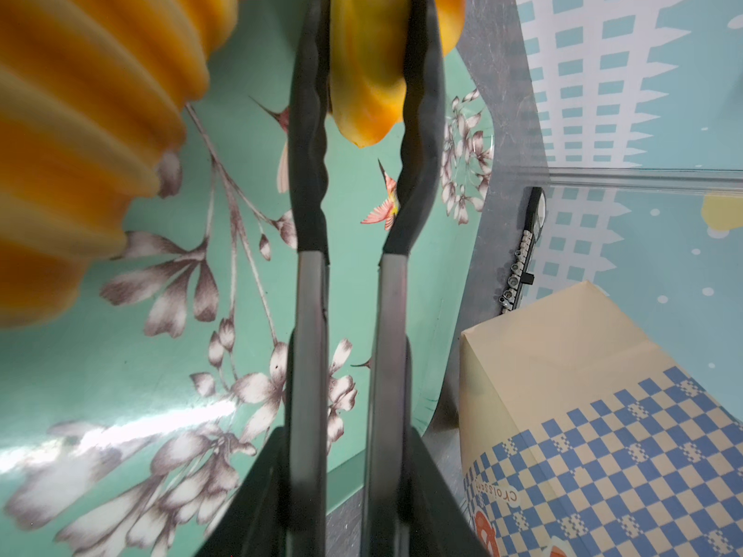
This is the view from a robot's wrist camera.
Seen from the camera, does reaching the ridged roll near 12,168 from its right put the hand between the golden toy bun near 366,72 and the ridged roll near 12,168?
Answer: Yes
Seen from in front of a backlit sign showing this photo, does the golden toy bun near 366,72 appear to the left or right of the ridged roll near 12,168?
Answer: Right
